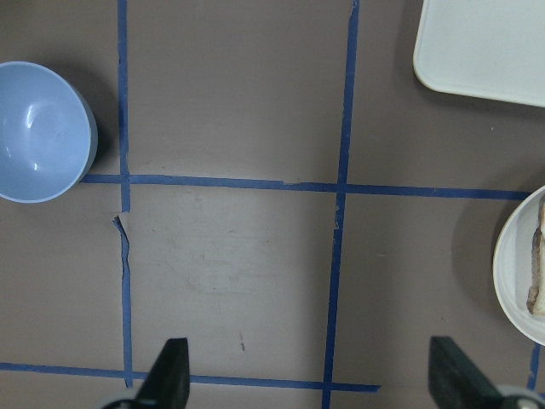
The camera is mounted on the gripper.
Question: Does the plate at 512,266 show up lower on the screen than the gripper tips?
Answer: no

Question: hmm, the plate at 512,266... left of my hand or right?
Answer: right

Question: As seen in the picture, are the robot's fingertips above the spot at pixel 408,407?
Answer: yes

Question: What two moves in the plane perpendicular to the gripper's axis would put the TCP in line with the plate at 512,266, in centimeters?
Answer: right 24.6 centimetres, down 3.9 centimetres

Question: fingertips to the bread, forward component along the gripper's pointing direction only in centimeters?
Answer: about 26.7 centimetres

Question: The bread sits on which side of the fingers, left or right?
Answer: right

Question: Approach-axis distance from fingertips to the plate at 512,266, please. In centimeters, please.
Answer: about 27.2 centimetres

